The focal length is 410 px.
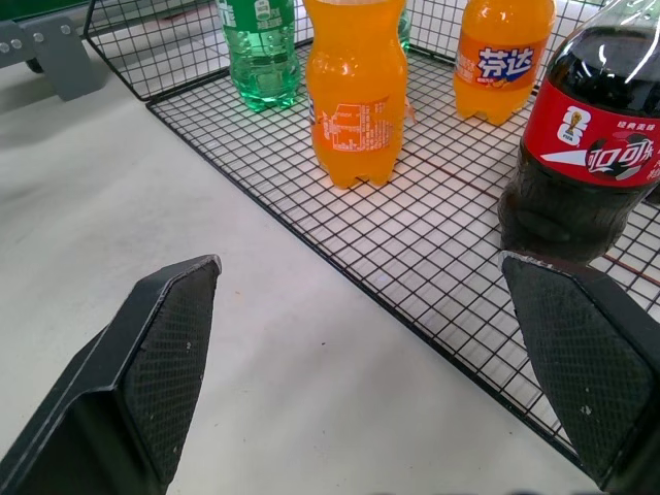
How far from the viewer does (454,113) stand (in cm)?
34.4

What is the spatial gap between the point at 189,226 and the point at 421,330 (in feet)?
0.528

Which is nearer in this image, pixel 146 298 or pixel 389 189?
pixel 146 298

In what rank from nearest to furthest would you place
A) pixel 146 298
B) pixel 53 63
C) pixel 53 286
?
1. pixel 146 298
2. pixel 53 286
3. pixel 53 63

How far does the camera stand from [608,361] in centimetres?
6.6

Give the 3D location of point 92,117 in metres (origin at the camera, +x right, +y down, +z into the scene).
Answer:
(-0.214, -0.120, 0.371)

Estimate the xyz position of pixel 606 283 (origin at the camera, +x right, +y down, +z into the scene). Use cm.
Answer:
(5.1, 0.7, 7.3)

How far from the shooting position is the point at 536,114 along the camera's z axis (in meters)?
0.187

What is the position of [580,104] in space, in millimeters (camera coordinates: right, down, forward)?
(106, -59, 165)

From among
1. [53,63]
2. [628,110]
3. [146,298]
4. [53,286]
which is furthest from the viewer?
[53,63]

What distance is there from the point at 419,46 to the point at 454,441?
39.7cm

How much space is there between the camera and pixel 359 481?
0.521 ft

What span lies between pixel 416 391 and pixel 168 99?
1.164 feet

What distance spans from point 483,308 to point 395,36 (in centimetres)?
15.9

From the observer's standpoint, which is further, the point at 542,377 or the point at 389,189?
the point at 389,189

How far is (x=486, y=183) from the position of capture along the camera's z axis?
27.9cm

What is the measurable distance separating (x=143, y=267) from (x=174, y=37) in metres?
0.339

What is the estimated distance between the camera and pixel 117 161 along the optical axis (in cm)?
32.1

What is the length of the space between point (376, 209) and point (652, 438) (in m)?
0.217

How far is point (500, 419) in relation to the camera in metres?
0.171

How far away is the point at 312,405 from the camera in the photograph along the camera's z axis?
0.592 feet

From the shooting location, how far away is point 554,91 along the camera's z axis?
0.568 feet

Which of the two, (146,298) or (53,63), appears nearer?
(146,298)
